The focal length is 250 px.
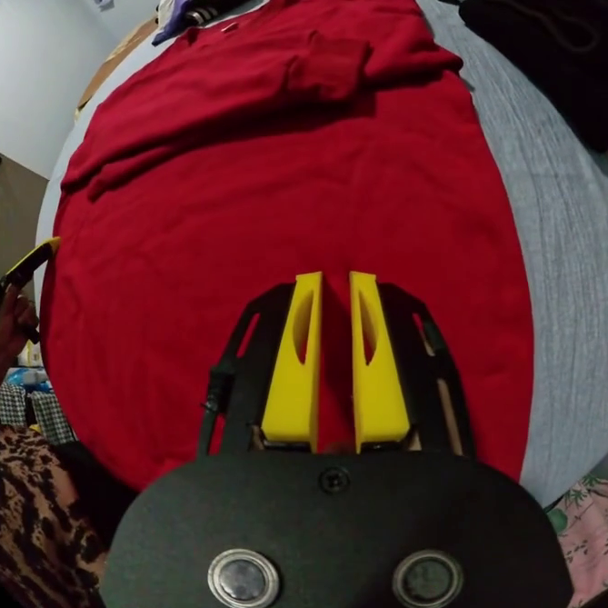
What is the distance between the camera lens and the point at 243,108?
0.17 meters

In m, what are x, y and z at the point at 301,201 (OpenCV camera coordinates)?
(-0.003, -0.072, 0.168)

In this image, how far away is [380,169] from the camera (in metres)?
0.15

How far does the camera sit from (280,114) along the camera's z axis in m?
0.18

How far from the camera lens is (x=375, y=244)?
0.15 meters

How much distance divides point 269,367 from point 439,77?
0.25 meters

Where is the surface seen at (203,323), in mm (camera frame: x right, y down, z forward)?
(-75, 14, 180)

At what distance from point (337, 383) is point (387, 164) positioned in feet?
0.49

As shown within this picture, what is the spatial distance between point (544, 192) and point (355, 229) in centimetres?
15.6

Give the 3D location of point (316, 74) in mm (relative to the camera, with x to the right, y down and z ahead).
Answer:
(3, -181, 151)

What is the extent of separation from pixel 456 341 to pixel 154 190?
28.8 centimetres

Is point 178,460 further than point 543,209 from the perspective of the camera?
Yes

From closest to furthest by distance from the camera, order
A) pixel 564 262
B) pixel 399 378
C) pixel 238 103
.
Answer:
pixel 399 378, pixel 564 262, pixel 238 103

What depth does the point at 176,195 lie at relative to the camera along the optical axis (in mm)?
205

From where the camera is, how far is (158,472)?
17.9 cm

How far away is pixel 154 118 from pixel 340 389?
12.60 inches

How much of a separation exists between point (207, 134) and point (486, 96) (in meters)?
0.26

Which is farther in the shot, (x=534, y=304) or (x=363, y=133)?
(x=363, y=133)

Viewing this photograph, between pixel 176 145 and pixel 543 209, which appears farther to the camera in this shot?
pixel 176 145

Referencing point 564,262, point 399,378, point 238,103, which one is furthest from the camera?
point 238,103

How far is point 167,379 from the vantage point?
0.19 m

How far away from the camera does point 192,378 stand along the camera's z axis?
7.04 inches

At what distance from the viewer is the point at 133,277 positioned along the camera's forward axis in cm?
20.9
